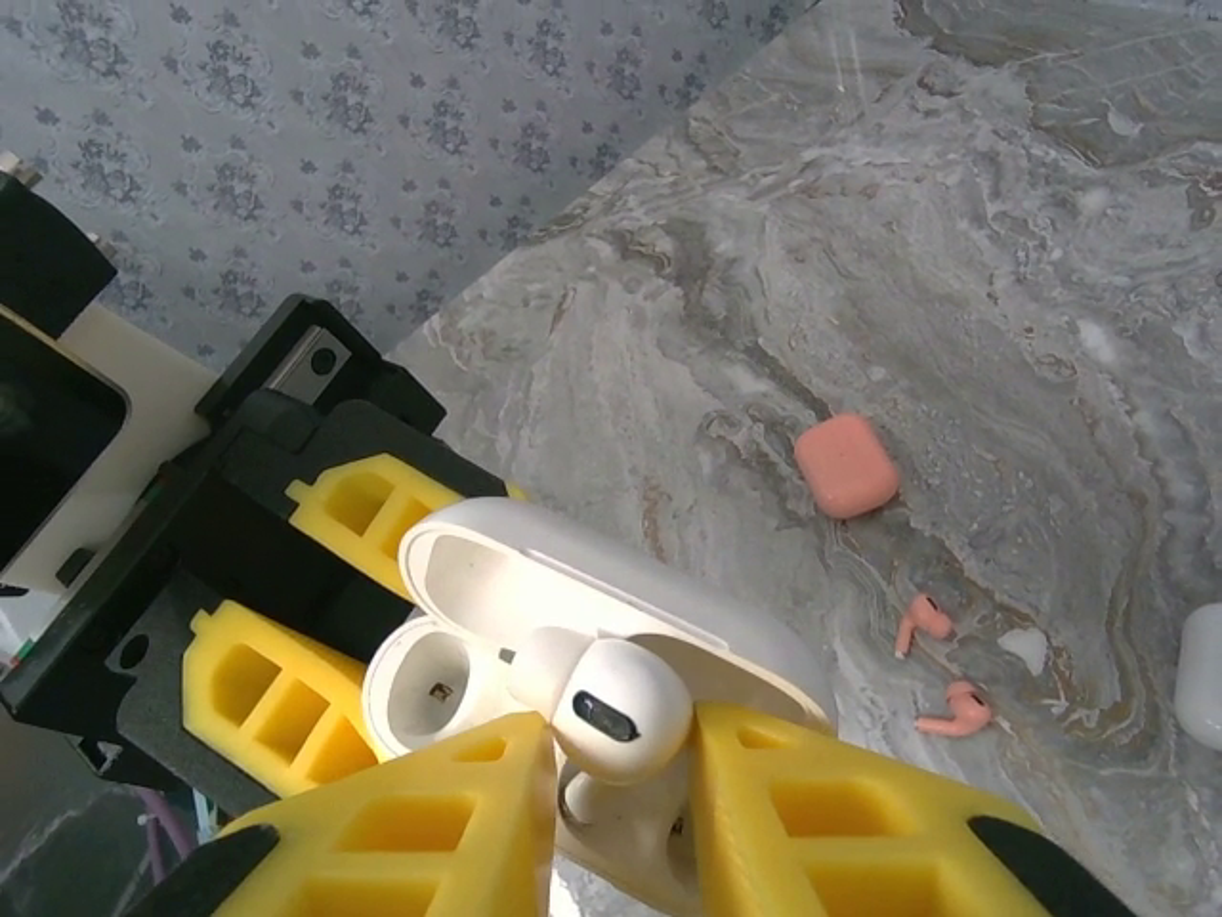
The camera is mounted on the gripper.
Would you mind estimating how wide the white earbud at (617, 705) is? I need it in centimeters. 1.5
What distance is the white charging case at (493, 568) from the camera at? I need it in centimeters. 9.8
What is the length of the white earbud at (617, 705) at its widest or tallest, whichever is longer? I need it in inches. 0.9
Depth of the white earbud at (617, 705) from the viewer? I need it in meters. 0.081
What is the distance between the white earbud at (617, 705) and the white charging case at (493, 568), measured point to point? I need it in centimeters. 2.7
